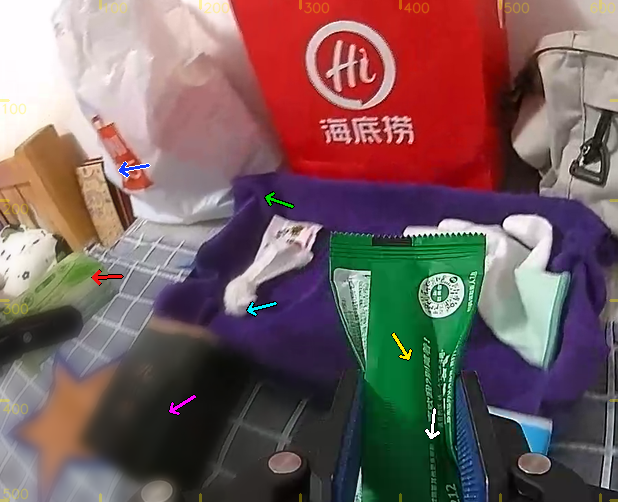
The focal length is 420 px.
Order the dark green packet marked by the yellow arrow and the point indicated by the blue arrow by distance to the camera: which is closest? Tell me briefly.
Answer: the dark green packet marked by the yellow arrow
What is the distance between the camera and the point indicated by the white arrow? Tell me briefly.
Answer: Maybe 4.0 in.
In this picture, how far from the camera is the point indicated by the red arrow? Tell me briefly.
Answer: Roughly 9.1 in.
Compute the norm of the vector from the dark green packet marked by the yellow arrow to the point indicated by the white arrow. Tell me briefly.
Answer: Roughly 0.9 in.
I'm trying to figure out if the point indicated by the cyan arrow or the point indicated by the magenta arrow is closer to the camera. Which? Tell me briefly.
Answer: Should be the point indicated by the magenta arrow.
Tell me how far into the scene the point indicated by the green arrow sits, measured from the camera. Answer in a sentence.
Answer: It's roughly 18.0 in from the lens.
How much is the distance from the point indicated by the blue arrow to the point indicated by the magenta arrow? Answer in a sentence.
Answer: That's roughly 13.1 in.
